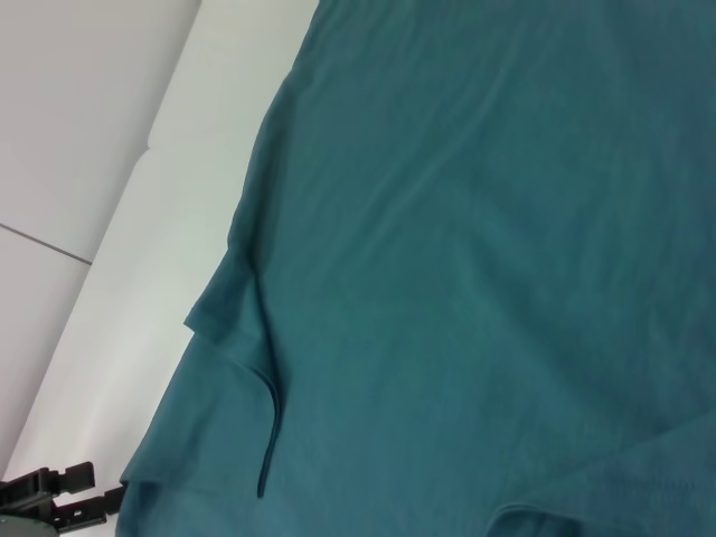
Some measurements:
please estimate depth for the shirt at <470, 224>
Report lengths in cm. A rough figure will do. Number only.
40
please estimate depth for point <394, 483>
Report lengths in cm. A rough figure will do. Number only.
36
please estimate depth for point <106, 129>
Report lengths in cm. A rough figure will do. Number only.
84
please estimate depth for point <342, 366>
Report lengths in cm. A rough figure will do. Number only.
43
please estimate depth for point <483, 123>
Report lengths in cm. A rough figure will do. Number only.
42
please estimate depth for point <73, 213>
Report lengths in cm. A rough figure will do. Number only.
83
